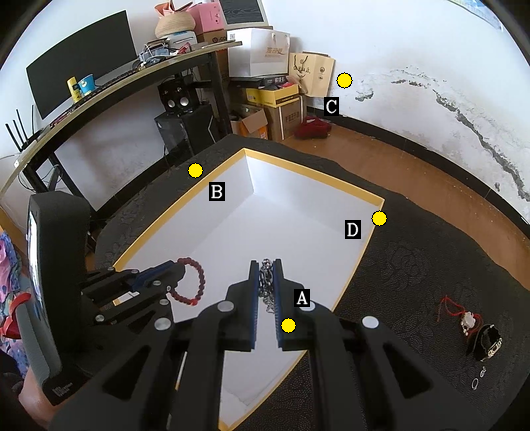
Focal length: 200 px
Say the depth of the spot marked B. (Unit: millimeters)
approx. 498 millimetres
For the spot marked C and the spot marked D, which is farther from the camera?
the spot marked C
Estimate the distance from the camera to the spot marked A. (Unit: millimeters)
approx. 70 millimetres
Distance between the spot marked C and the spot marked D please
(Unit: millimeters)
approx. 1346 millimetres
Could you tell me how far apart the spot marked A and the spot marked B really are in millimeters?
approx. 497 millimetres
